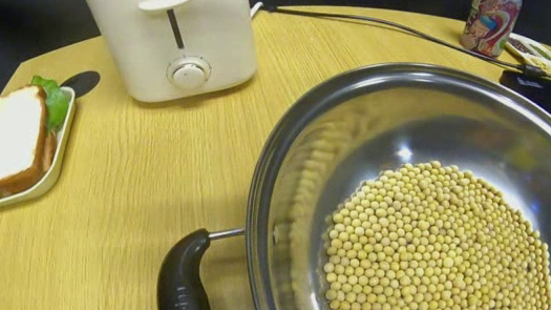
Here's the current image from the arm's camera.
<question>Find the distance between the white toaster seen at x=172, y=18 and the camera. No need to be exact.</question>
<answer>About 235 mm.</answer>
<question>How far is the spot at pixel x=508, y=224 from where the picture was taken? No need to be exact.</question>
<answer>About 210 mm.</answer>
<question>Where along the depth axis is the spot at pixel x=170, y=105, counting from the camera? No need to be exact.</question>
<answer>About 310 mm.</answer>
<question>What depth would a depth sensor at the camera report for the small tray seen at x=37, y=190? No need to be exact.</question>
<answer>About 225 mm.</answer>
<question>Estimate how far from the lens the spot at pixel x=445, y=210 is. No need to be exact.</question>
<answer>About 217 mm.</answer>
<question>depth from camera for the spot at pixel x=111, y=234
No need to be exact.</question>
<answer>About 214 mm.</answer>
